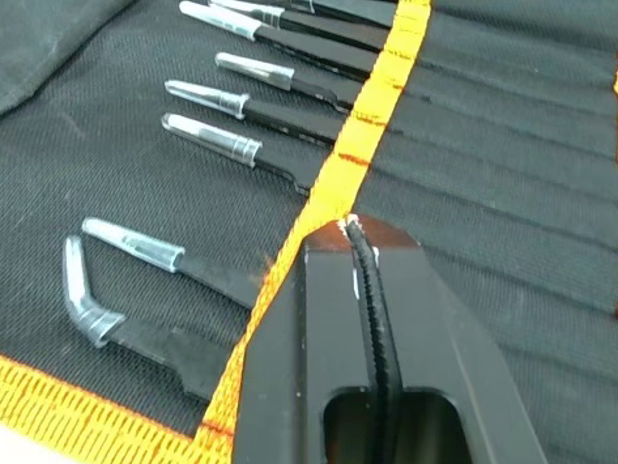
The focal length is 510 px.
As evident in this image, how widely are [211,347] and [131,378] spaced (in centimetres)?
1.5

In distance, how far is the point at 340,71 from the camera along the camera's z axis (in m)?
0.139

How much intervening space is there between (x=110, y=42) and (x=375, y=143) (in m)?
0.082

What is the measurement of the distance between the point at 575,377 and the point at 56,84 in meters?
0.139

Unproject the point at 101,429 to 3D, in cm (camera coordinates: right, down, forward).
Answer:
(-3.5, 3.3, 8.6)

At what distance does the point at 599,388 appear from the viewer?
9.3cm

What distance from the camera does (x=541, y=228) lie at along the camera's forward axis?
0.110m

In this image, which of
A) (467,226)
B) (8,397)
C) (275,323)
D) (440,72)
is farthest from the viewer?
(440,72)

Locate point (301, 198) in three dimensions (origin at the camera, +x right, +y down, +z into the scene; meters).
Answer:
(-0.002, -0.008, 0.115)

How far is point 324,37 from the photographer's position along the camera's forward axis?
14.8 centimetres

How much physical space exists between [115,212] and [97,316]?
2.5 cm

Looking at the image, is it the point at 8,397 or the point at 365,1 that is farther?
the point at 365,1

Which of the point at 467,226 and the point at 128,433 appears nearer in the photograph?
the point at 128,433

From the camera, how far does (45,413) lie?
88 millimetres

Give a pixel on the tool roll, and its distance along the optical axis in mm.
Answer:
(508,60), 142 mm

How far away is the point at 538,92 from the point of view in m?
0.135

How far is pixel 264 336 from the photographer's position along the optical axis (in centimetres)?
6.6

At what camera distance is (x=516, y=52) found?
144 mm
